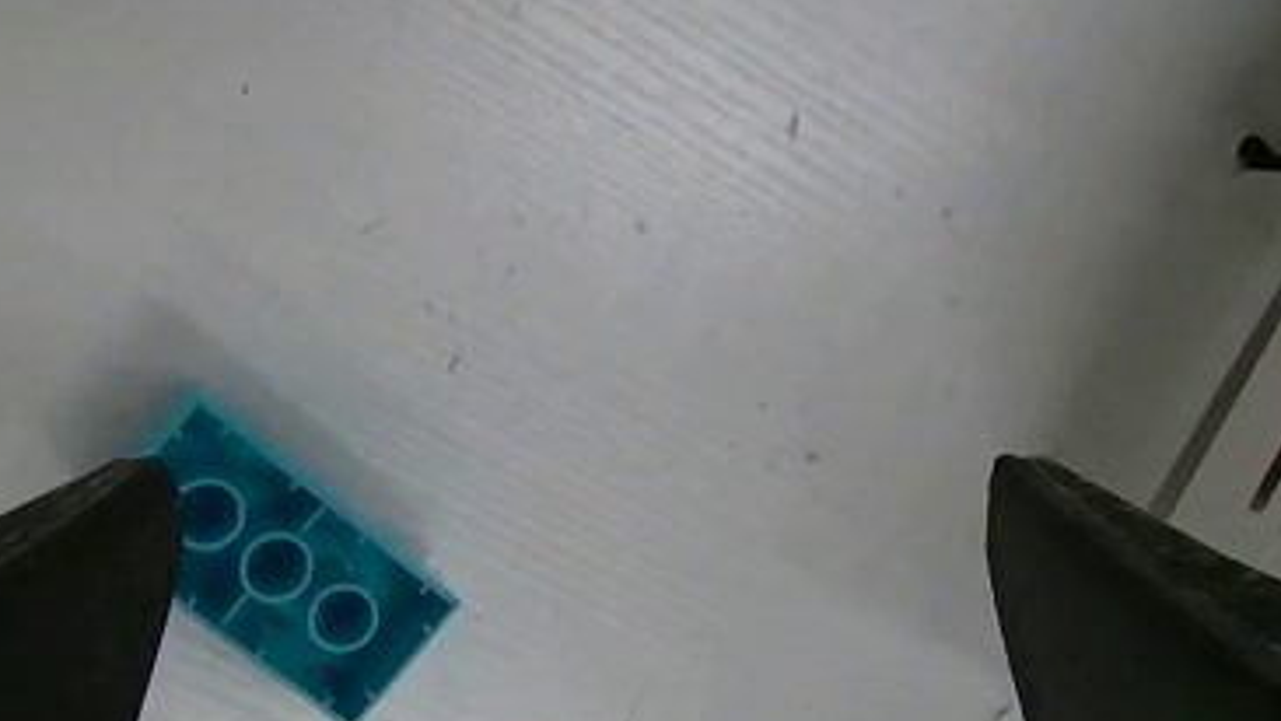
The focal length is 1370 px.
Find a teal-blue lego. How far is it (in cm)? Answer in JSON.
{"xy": [292, 582], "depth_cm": 24.7}
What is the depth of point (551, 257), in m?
0.28
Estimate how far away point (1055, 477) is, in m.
0.13
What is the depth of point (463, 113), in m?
0.27
